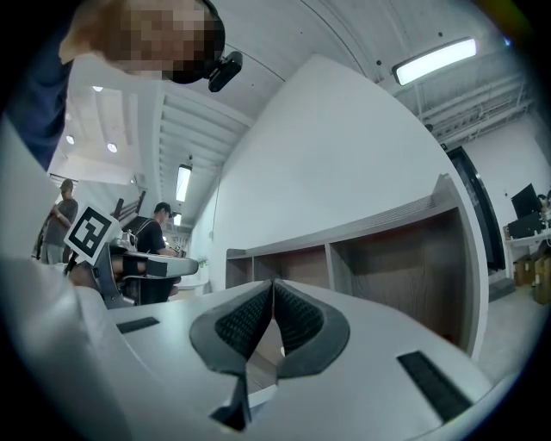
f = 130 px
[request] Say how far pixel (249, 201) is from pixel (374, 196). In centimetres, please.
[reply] I get 74.7 cm.
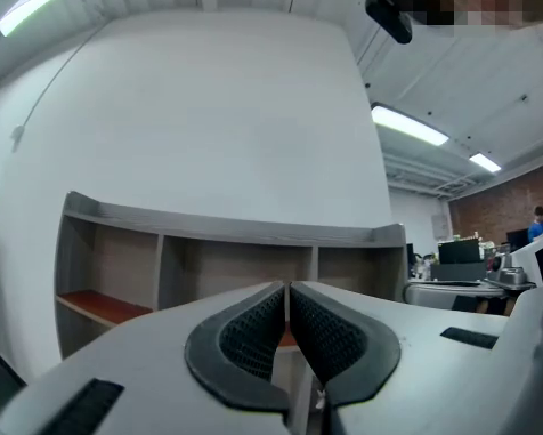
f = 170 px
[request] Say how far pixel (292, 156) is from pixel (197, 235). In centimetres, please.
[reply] I get 35.8 cm.
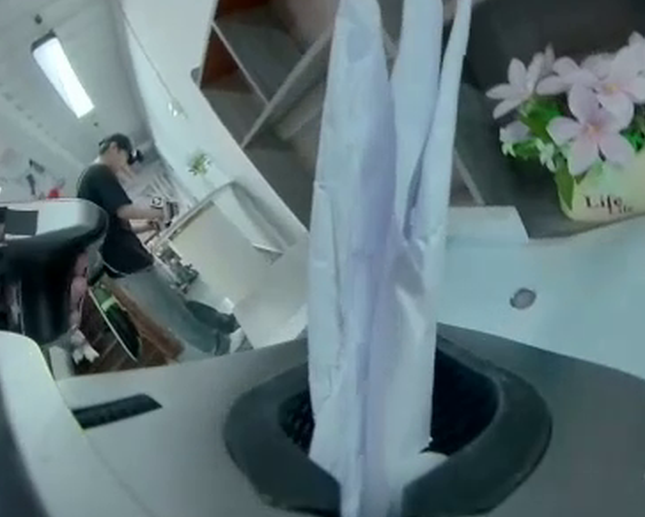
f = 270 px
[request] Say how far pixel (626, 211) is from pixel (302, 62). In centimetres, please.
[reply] I get 43.6 cm.
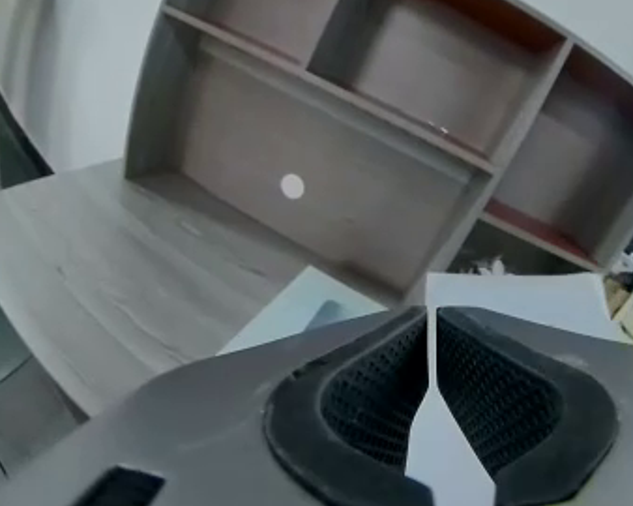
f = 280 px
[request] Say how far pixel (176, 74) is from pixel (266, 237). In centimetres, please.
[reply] I get 37.5 cm.
